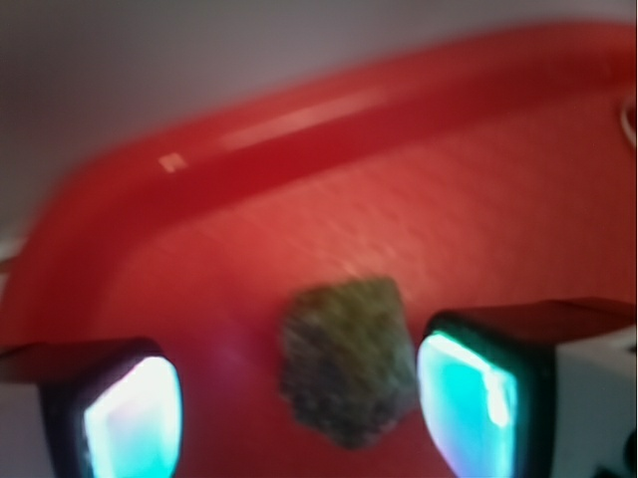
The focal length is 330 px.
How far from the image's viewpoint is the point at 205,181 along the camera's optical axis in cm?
8.7

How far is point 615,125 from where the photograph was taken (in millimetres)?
101

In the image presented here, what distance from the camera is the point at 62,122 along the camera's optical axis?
9.3cm

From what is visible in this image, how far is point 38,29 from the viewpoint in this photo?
0.097m

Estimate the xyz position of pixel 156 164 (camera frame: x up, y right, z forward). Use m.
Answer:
(0.021, -0.038, 0.085)

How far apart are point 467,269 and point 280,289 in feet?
0.174

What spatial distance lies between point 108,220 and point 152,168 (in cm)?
1.8

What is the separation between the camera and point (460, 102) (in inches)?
3.67

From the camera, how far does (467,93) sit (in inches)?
3.65

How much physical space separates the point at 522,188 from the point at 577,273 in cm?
3.0

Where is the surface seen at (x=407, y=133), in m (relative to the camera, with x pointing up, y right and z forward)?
(0.032, 0.030, 0.094)

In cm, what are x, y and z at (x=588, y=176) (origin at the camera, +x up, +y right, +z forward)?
(2.1, 9.1, 9.7)

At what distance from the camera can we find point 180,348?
0.086 metres

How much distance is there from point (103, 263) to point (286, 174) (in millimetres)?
56

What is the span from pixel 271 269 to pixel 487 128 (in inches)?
3.08

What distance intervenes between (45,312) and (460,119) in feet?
0.426

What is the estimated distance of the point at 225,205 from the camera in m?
0.091

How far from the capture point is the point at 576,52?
0.092 metres
